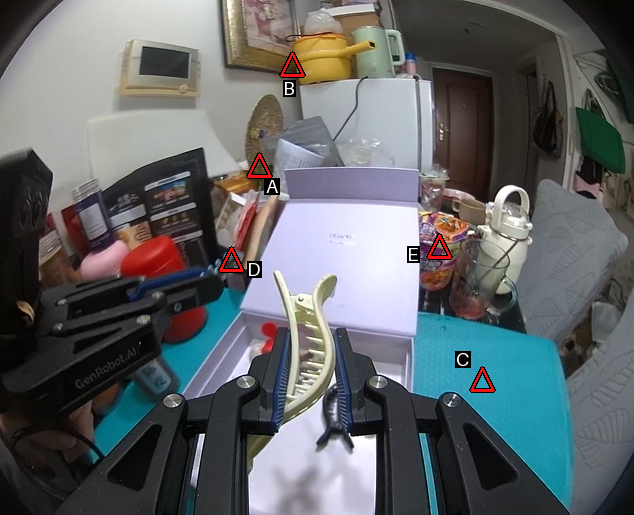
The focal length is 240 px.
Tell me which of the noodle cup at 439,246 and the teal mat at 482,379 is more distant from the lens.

the noodle cup

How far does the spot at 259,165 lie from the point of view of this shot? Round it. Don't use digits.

fifty-nine centimetres

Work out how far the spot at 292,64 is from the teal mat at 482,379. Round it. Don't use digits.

one hundred fifteen centimetres

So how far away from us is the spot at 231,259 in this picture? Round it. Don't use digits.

sixteen centimetres

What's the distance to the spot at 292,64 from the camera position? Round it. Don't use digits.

seventy-four centimetres

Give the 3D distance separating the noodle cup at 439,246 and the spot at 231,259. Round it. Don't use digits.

thirty-one centimetres

